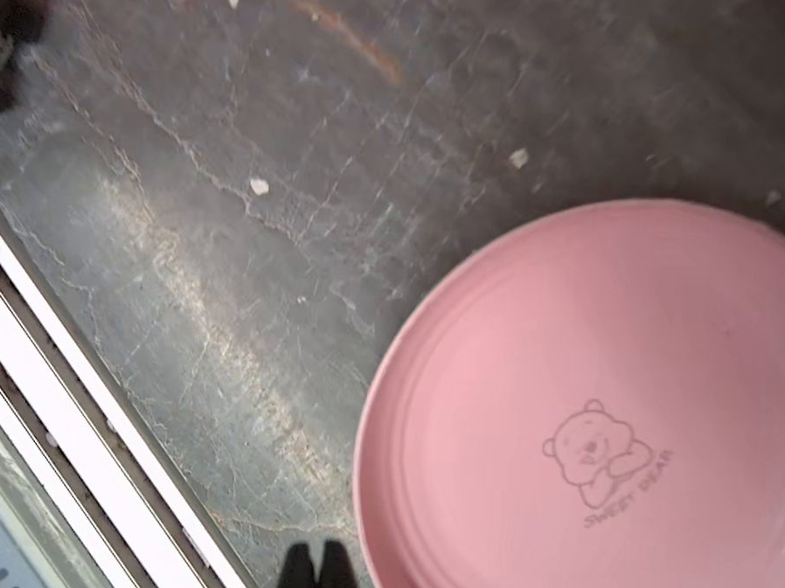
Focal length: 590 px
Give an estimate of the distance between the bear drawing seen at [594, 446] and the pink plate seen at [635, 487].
Roughly 2.2 centimetres in a straight line.
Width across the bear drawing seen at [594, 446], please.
3.2 centimetres or so.
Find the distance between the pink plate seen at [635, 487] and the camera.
I'd say 23.2 centimetres.
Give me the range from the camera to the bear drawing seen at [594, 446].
It's roughly 23.3 centimetres from the lens.
